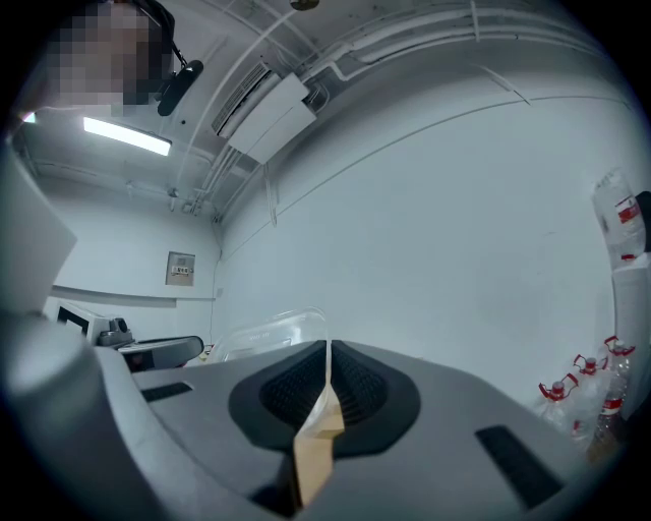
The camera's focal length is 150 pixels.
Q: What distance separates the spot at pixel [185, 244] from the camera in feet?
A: 7.2 ft
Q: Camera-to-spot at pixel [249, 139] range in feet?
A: 4.3 ft
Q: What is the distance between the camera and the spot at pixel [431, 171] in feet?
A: 2.5 ft
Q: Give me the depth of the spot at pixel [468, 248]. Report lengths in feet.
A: 2.1 ft
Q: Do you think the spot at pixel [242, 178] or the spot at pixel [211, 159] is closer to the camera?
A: the spot at pixel [211, 159]
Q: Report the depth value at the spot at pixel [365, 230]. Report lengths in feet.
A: 3.3 ft
